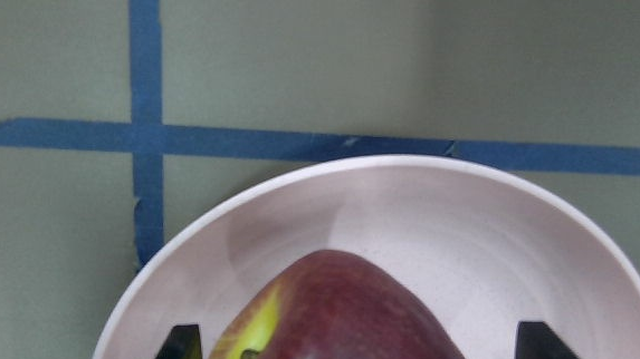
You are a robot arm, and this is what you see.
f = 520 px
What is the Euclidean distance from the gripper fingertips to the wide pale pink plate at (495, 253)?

0.059 meters

